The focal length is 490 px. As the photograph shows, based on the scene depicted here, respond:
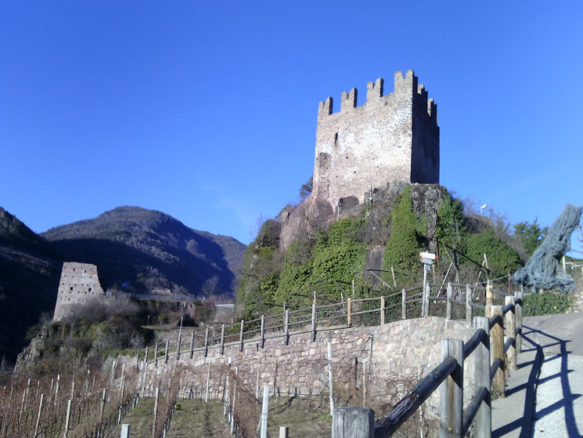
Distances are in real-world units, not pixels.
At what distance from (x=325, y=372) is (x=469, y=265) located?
9.10 metres

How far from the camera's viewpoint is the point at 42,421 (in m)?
18.1

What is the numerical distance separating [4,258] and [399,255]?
196 ft

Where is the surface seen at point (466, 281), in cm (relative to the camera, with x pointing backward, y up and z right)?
(-1945, -249, 695)

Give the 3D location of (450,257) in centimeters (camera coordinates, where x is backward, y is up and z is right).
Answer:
(-2092, -164, 680)

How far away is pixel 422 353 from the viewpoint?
1225 centimetres

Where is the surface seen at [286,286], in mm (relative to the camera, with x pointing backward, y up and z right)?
(-25137, -3445, -236)

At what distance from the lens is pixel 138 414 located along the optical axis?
58.4 feet

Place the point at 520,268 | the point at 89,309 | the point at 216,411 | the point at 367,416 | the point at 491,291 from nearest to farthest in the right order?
the point at 367,416 → the point at 491,291 → the point at 216,411 → the point at 520,268 → the point at 89,309

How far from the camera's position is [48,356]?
33.4m

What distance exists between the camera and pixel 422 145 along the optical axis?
1085 inches

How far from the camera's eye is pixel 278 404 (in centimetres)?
1489

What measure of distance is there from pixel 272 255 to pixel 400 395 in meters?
18.0

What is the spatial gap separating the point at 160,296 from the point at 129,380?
33.5 meters

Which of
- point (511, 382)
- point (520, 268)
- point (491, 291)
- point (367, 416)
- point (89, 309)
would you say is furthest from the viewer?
point (89, 309)

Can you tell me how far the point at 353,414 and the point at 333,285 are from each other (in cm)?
2072

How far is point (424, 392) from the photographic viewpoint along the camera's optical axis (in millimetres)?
2565

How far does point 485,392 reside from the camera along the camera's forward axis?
3.67 m

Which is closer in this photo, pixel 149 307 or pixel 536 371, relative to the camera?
pixel 536 371

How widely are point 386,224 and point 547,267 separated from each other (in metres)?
7.60

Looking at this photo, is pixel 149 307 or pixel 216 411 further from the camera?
pixel 149 307

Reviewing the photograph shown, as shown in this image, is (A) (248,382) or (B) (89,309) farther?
(B) (89,309)

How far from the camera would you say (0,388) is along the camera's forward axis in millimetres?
25903
